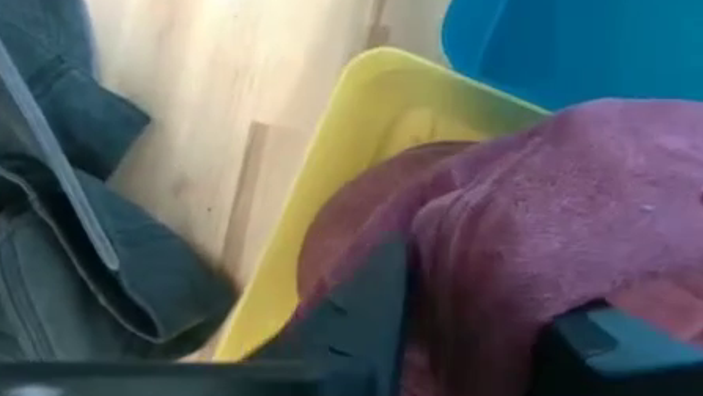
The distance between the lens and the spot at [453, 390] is 8.5 cm.
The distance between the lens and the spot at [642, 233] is 7.8 cm.
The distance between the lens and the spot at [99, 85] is 30.4 cm.
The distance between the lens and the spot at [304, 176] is 21.2 cm.
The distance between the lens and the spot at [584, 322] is 6.5 cm.
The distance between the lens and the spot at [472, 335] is 8.1 cm.
